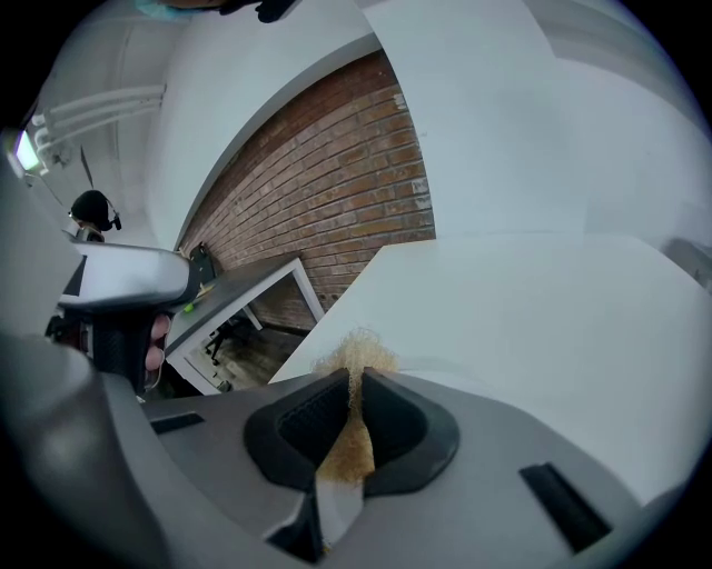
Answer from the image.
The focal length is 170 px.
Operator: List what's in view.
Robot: A gripper, a fuzzy tan object, a white surface, a brick wall, a desk, and a hand on a grey and black device.
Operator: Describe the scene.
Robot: A gripper with black jaws holds a fuzzy tan object near a plain white surface. Behind it are a brick wall, white walls and a desk with a white frame. On the left, a hand holds a grey and black device.
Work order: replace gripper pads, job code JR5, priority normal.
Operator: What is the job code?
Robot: The job code is JR5.
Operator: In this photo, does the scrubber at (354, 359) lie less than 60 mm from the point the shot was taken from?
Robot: Nope
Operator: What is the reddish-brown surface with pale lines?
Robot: A brick wall.
